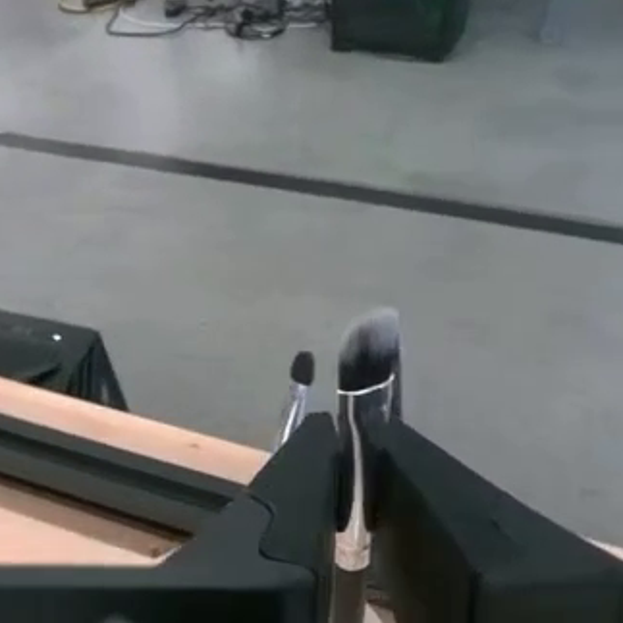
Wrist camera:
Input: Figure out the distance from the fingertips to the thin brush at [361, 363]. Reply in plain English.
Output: The distance from the fingertips to the thin brush at [361, 363] is 0.6 in.
